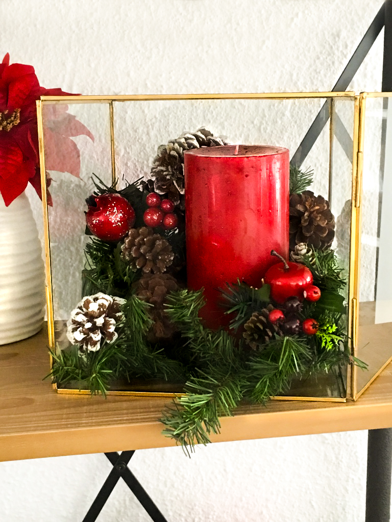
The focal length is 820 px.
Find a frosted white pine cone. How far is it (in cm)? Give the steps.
Position in the image: (94, 321)
Endpoints: (74, 344), (116, 297)
Size in the image = √((116 − 74)² + (344 − 297)²) = 63 px
Real size ≈ 4.7 cm
Depth = focal length × real size ÷ size in the image = 820 × 4.7 ÷ 63 = 61.2 cm
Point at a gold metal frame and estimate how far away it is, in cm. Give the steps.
Position in the image: (214, 96)
Endpoints: (42, 172), (358, 224)
Size in the image = √((358 − 42)² + (224 − 172)²) = 320 px
Real size ≈ 23.6 cm
Depth = focal length × real size ÷ size in the image = 820 × 23.6 ÷ 320 = 60.5 cm
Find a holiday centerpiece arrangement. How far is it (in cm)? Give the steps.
Position in the image: (207, 284)
Endpoints: (102, 393), (309, 172)
Size in the image = √((309 − 102)² + (393 − 172)²) = 303 px
Real size ≈ 22.8 cm
Depth = focal length × real size ÷ size in the image = 820 × 22.8 ÷ 303 = 61.7 cm
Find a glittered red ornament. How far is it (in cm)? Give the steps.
Position in the image: (287, 279)
Endpoints: (264, 277), (312, 282)
Size in the image = √((312 − 264)² + (282 − 277)²) = 48 px
Real size ≈ 3.5 cm
Depth = focal length × real size ÷ size in the image = 820 × 3.5 ÷ 48 = 59.8 cm
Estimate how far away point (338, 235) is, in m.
0.613
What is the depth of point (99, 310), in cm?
61.6
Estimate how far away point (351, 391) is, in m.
0.618
